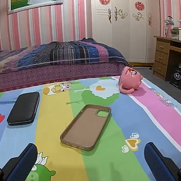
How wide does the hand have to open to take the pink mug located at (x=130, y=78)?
It's about 7.6 centimeters across.
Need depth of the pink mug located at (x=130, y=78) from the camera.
It's about 42.1 centimeters away.
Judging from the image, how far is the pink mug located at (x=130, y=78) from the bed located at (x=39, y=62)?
Best guess: 91.1 centimeters.
